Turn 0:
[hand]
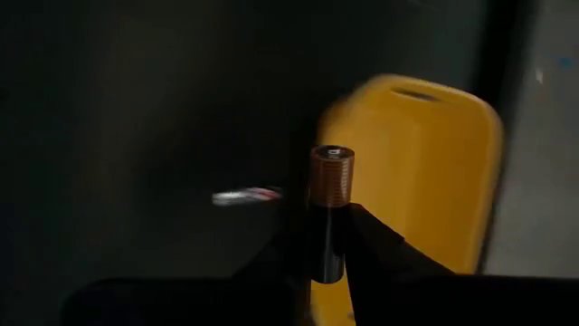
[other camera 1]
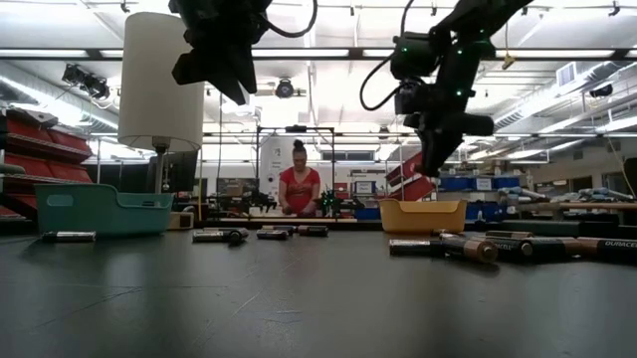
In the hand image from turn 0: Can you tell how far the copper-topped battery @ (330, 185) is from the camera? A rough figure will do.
3 in
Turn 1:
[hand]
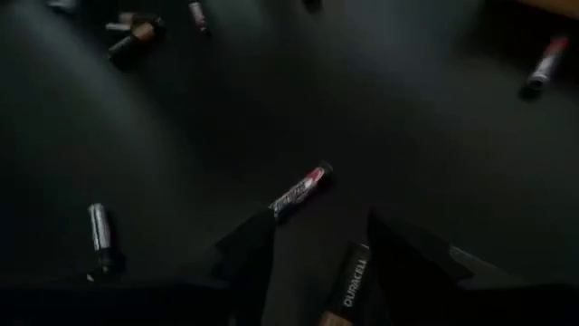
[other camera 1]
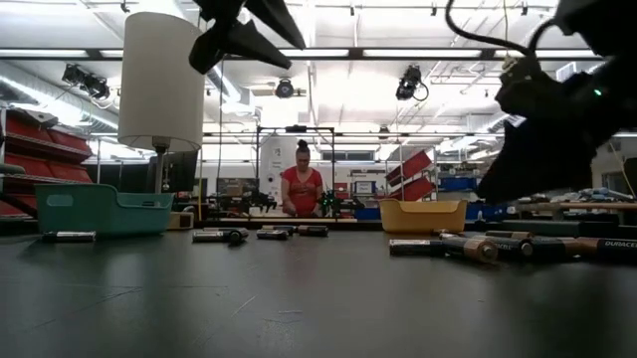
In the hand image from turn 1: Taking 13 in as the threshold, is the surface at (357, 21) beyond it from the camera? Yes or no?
no
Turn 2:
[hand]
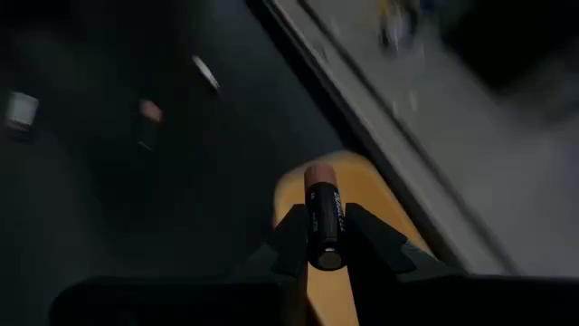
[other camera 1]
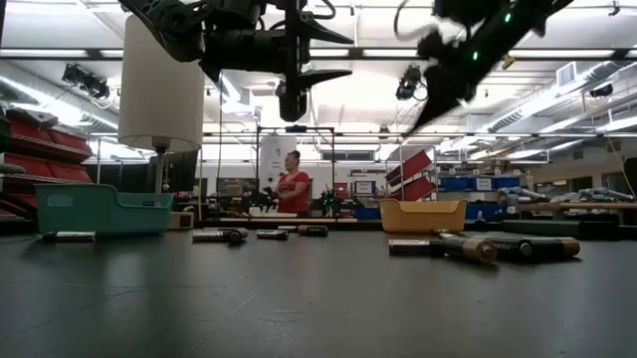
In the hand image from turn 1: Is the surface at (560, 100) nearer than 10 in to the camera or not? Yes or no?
yes
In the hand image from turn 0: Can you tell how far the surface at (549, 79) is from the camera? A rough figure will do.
11 in
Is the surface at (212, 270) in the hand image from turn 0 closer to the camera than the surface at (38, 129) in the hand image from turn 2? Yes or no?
yes
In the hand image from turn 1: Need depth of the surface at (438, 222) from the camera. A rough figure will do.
6 in
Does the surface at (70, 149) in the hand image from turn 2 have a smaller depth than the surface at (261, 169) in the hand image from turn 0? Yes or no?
no
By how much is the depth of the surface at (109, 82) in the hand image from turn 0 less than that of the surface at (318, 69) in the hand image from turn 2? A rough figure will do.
8 in
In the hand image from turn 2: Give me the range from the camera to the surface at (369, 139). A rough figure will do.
14 in
